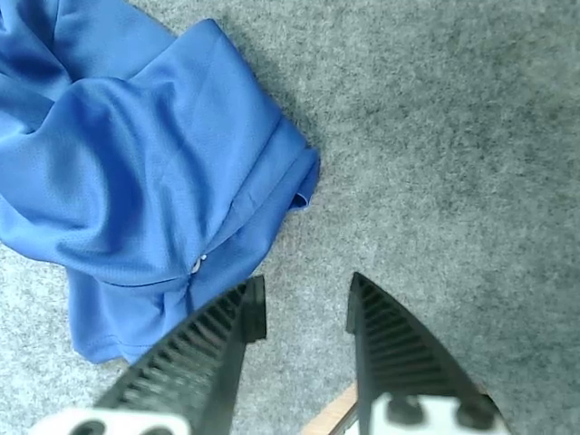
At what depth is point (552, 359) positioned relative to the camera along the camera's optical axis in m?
0.233

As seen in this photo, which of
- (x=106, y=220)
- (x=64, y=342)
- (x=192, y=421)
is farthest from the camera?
(x=64, y=342)

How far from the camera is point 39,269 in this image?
0.262 meters

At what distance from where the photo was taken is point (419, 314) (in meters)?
0.238

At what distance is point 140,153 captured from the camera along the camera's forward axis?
204 mm

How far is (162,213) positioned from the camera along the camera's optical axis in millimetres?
197

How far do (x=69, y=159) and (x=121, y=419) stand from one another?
141 millimetres

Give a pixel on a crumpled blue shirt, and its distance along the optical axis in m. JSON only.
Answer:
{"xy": [137, 181], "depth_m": 0.203}

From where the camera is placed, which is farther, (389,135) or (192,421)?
(389,135)

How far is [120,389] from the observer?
85 millimetres

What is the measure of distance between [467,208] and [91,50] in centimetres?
22.3

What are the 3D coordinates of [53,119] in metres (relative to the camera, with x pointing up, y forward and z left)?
(0.043, 0.178, 0.102)

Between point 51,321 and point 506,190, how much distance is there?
28.7 centimetres

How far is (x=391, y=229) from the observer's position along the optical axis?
0.230 m

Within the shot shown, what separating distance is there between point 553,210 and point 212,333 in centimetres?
20.1

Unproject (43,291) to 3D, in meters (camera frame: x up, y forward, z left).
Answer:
(-0.047, 0.264, 0.158)

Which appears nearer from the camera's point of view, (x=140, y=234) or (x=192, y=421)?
(x=192, y=421)

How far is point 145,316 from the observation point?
20.9 centimetres
